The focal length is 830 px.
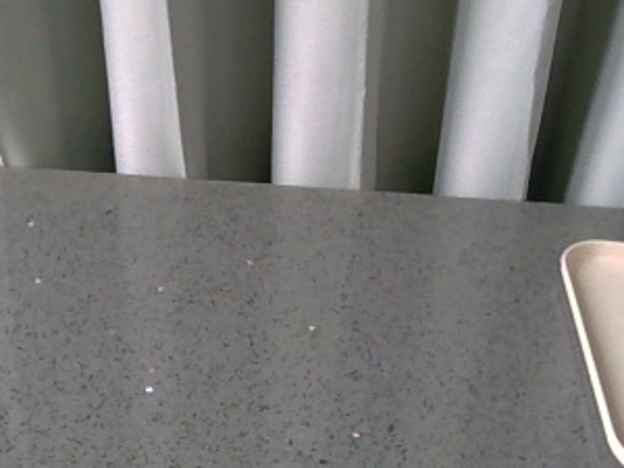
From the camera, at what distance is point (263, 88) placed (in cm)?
66.9

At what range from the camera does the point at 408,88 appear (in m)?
0.647

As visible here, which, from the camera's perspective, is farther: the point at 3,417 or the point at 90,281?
the point at 90,281

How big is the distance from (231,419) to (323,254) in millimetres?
175

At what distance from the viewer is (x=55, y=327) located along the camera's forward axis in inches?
19.51

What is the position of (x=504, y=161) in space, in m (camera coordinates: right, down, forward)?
(0.147, -0.056, 0.651)

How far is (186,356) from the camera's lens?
480 mm

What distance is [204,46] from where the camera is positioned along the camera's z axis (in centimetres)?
62.9

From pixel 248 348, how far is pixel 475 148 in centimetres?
26.5

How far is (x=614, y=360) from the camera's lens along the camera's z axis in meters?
0.501

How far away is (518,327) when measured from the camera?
0.524 meters

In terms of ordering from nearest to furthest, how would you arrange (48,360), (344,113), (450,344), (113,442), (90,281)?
(113,442) < (48,360) < (450,344) < (90,281) < (344,113)

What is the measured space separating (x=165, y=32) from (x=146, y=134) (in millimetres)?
92

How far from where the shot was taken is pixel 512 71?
605mm

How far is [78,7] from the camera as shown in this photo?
0.643 m

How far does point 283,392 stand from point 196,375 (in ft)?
0.166

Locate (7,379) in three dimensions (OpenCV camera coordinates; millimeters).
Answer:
(-171, 82, 453)

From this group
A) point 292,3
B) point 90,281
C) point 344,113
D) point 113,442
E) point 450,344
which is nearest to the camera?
point 113,442

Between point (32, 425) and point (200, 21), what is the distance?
323mm

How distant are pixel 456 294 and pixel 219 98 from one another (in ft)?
0.816

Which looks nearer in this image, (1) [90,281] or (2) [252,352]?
(2) [252,352]

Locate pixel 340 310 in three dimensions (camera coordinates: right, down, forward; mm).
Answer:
(17, 48, 528)

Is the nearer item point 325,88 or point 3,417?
point 3,417
